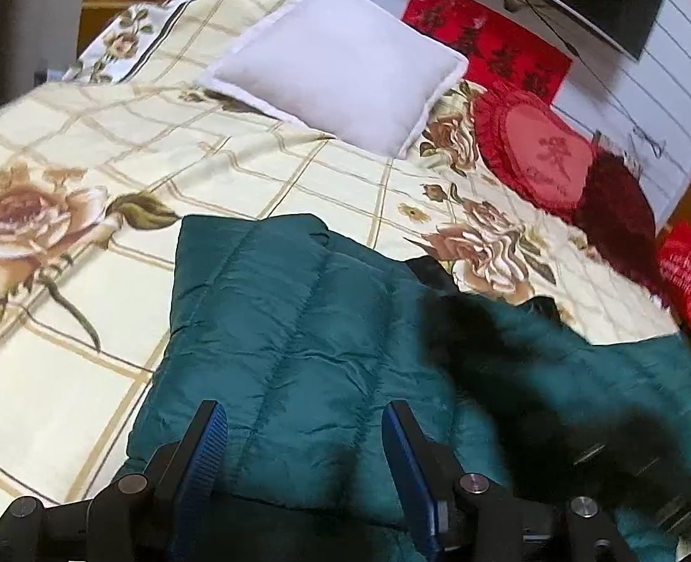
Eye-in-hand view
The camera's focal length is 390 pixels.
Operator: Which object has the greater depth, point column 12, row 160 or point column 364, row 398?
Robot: Point column 12, row 160.
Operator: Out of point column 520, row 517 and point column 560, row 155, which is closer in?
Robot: Point column 520, row 517.
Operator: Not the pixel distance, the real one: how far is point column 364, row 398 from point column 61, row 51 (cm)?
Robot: Roughly 146.8 centimetres.
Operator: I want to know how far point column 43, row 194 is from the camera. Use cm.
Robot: Roughly 28.0 centimetres.
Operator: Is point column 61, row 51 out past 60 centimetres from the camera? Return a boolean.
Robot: True
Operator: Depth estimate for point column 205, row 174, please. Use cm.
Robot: Roughly 37.9 centimetres.
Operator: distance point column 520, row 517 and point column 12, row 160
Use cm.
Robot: Roughly 49.9 centimetres.
